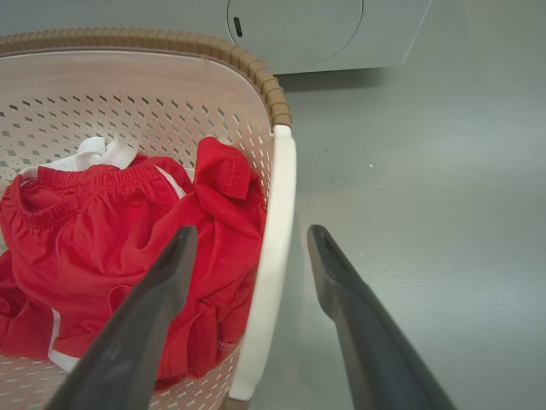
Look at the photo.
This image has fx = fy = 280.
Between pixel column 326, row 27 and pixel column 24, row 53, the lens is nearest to pixel column 24, row 53.
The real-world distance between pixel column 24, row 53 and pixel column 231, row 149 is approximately 6.6 inches.
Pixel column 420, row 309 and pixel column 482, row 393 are 3.0 inches apart.
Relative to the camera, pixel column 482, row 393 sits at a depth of 8.2 inches.
